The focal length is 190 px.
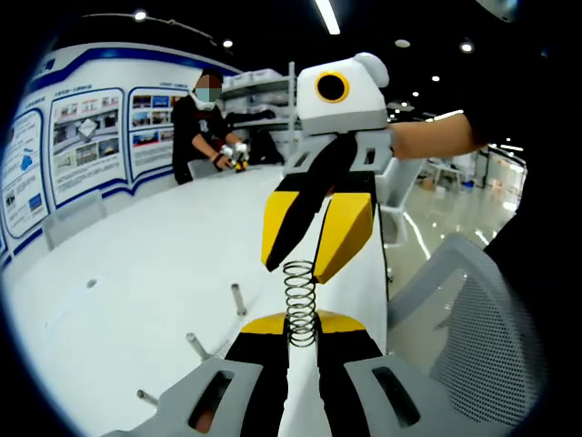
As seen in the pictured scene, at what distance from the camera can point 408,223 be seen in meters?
2.236

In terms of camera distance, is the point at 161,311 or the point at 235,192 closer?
the point at 161,311

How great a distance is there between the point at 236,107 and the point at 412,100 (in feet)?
16.545

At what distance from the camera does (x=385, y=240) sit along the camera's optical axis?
1003 millimetres

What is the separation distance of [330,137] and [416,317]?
0.276 m

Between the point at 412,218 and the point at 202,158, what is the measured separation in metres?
2.643

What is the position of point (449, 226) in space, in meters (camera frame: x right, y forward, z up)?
(2.204, 2.123, -0.046)

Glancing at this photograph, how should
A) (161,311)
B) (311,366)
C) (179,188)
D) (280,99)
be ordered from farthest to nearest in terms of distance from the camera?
(280,99), (179,188), (161,311), (311,366)

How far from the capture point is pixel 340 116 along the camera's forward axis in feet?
0.458

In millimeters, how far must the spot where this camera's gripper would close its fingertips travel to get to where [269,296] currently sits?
207

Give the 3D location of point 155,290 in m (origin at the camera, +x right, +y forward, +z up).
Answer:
(-0.273, 0.283, -0.131)

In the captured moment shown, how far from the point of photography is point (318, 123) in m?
0.152

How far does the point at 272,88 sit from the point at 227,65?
132.6 centimetres

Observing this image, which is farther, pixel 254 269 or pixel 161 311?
pixel 254 269

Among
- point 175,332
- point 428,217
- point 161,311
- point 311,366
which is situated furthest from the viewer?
point 428,217

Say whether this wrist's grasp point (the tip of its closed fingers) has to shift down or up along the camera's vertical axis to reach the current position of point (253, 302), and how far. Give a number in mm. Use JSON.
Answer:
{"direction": "down", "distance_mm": 71}

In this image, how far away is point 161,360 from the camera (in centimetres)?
16.4

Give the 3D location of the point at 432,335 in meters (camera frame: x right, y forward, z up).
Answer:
(0.193, 0.187, -0.159)

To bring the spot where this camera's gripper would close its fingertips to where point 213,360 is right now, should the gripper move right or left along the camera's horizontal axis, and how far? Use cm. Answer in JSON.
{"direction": "left", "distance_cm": 3.4}

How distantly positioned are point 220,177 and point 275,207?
4.372 feet

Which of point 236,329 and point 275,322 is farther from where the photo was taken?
point 236,329

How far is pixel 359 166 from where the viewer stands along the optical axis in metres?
0.114

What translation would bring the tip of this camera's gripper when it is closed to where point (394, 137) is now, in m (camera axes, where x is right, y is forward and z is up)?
(0.079, 0.020, 0.130)

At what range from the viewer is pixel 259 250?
0.435 metres

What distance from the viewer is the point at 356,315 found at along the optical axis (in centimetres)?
26.5

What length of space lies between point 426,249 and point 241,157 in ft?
6.415

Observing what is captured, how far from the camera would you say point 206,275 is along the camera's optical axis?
346 mm
